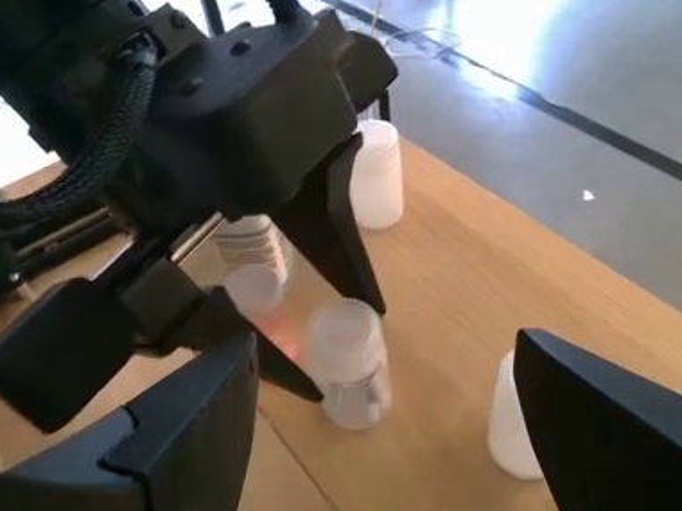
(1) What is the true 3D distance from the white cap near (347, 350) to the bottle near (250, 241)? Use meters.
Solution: 0.086
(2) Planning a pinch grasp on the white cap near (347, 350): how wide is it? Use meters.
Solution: 0.031
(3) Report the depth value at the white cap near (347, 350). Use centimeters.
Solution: 23.6
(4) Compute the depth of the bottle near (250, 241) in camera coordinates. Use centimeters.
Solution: 29.0
